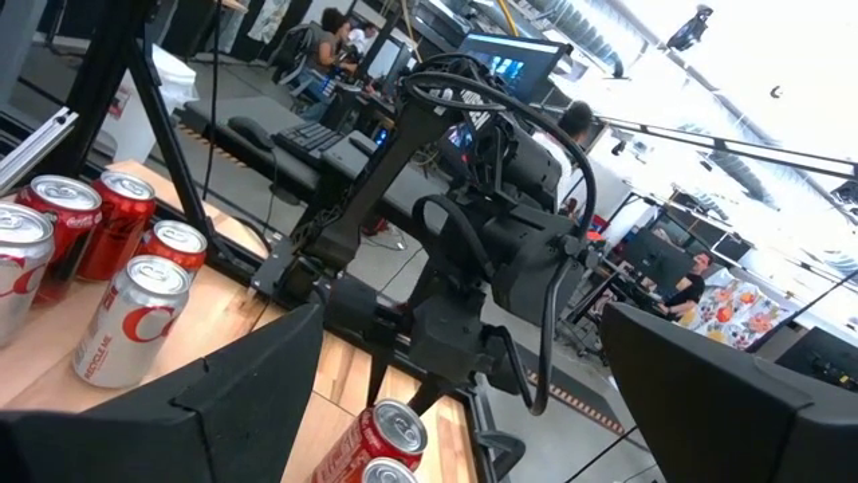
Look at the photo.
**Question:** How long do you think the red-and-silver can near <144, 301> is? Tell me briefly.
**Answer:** From one end to the other, the red-and-silver can near <144, 301> is roughly 0.131 metres.

